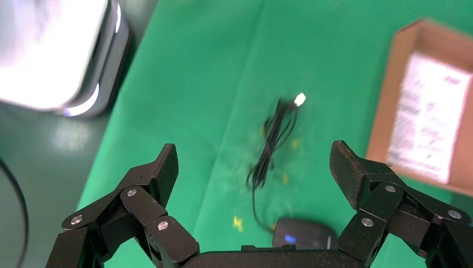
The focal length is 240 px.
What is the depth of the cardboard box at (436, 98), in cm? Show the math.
Physical size ~ 25.9 cm
Edge pixels: (418, 179), (453, 29)
Size in pixels = sqrt((453 - 418)**2 + (179 - 29)**2) = 154 px
Depth = focal length * physical size / size in pixels = 240 * 25.9 / 154 = 40.4 cm
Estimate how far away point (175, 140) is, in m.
0.356
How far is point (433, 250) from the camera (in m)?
0.088
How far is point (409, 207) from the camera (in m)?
0.097
